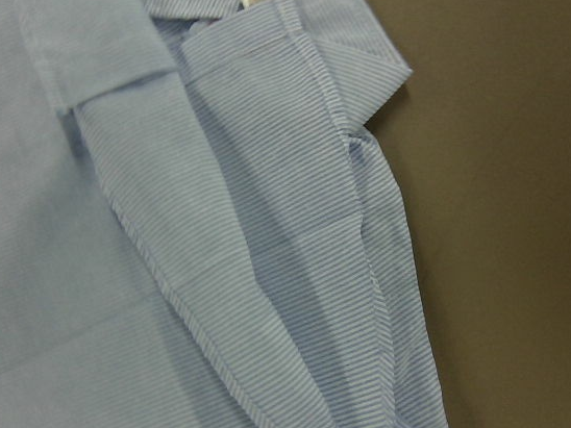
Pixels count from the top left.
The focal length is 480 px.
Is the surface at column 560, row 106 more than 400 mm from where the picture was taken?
No
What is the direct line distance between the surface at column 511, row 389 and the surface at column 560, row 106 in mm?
147 mm
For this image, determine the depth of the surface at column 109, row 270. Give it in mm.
270 mm
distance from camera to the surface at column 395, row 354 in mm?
242 mm
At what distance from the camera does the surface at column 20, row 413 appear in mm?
270 mm
